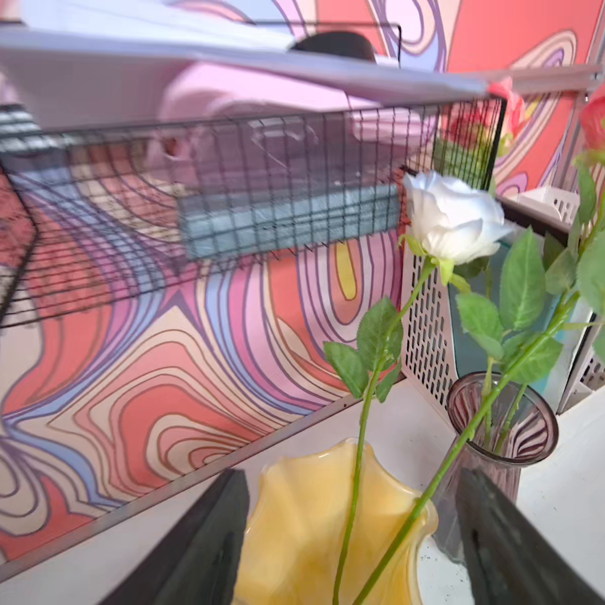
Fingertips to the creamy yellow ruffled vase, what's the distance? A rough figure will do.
~214 mm
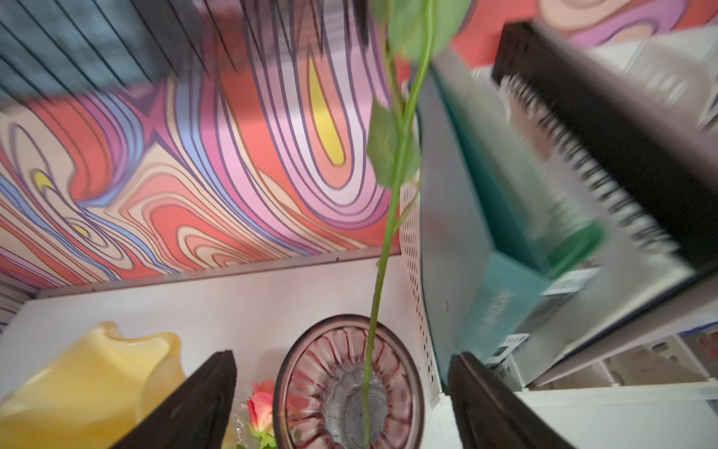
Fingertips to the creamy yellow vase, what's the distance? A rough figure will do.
~258 mm
